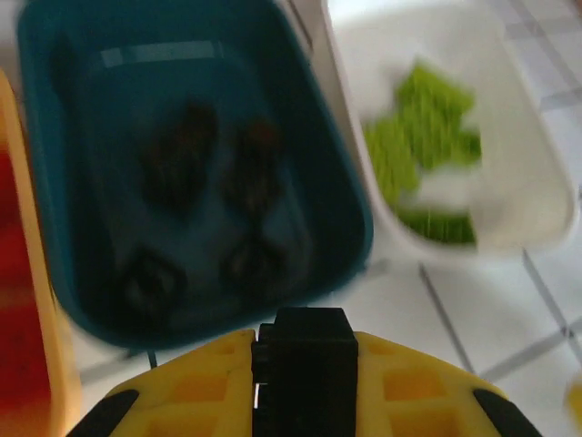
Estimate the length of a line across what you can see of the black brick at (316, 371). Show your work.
True size ~ 2.1 cm
Endpoints: (253, 371), (357, 371)
Size in the image = 357 - 253 = 104 px
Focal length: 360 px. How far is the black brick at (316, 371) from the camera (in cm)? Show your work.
Depth = focal length * true size / size in the image = 360 * 2.1 / 104 = 7.3 cm
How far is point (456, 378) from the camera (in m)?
0.067
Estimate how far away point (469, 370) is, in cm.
25.6
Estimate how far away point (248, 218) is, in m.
0.253
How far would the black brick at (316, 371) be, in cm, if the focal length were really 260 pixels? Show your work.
Depth = focal length * true size / size in the image = 260 * 2.1 / 104 = 5.2 cm
